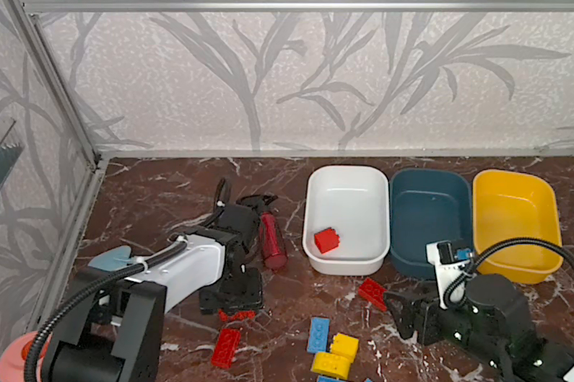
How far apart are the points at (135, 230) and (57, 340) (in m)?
0.61
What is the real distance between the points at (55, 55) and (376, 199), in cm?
70.5
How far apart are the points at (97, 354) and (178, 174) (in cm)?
73.2
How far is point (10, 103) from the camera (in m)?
0.97
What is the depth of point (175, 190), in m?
1.17
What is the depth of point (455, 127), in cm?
122.7
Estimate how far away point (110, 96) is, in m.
1.14
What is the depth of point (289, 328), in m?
0.96
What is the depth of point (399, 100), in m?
1.17
